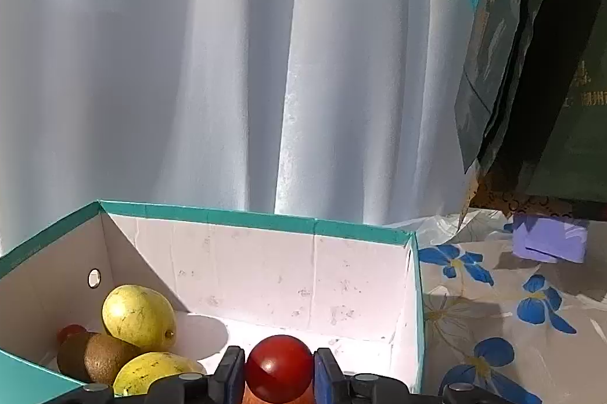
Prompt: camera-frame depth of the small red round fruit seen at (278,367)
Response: 13.4 centimeters from the camera.

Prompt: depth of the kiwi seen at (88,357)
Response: 29.3 centimeters from the camera.

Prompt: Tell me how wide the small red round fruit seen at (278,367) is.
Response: roughly 2.3 centimeters

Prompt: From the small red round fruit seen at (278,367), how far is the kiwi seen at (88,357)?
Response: Somewhere around 21.4 centimeters.

